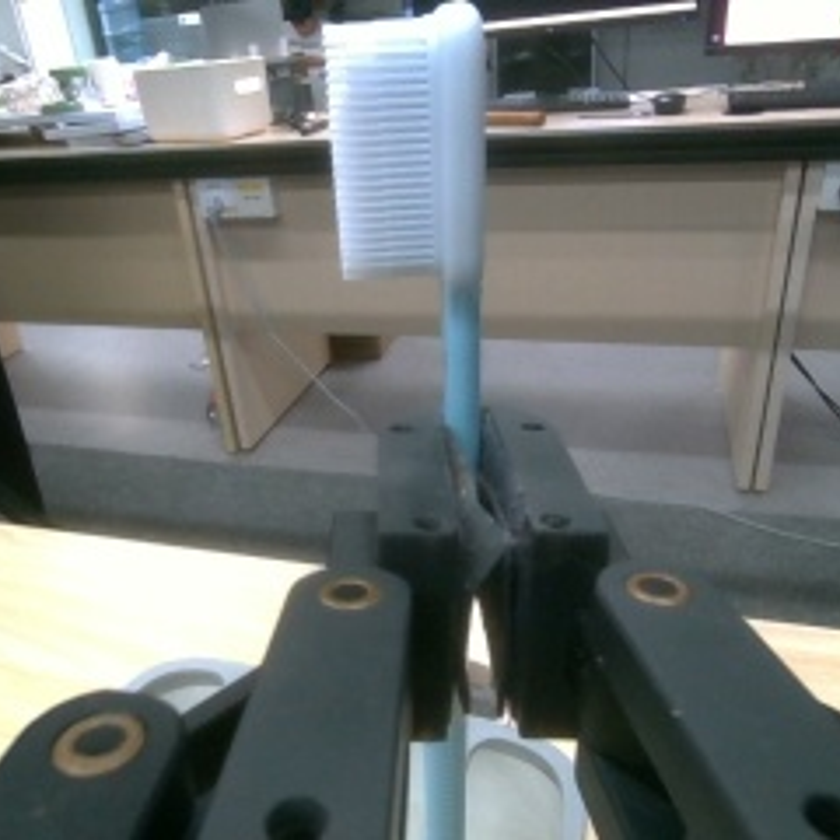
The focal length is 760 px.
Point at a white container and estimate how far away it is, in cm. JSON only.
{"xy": [204, 96], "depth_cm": 148.3}
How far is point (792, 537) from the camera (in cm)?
146.6
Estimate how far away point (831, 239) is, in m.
1.294
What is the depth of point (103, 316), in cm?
184.7
